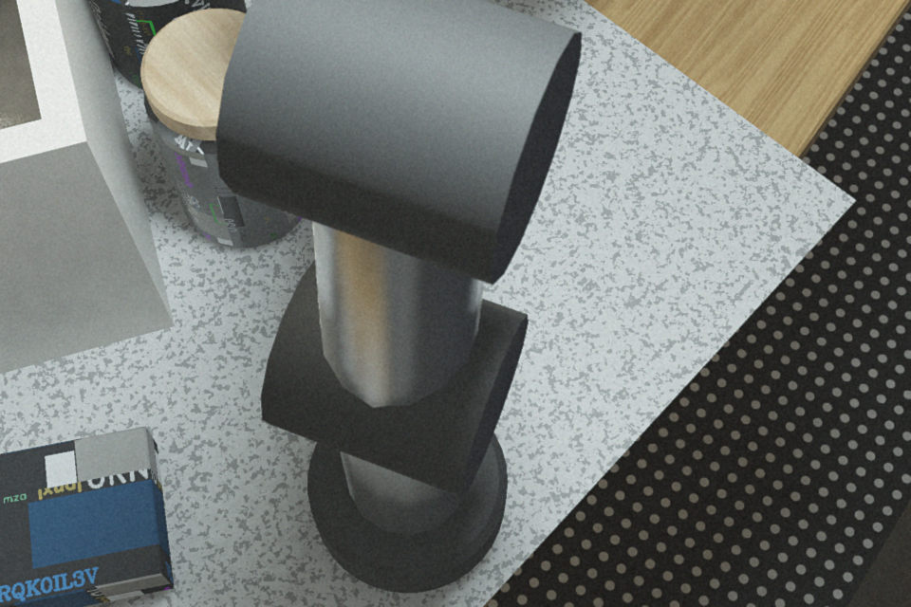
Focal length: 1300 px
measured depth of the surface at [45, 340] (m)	0.604
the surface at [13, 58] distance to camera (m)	0.692
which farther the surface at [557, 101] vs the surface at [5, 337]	surface at [5, 337]
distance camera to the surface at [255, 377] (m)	0.620
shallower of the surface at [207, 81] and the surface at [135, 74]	surface at [207, 81]
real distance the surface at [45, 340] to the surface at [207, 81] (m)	0.149
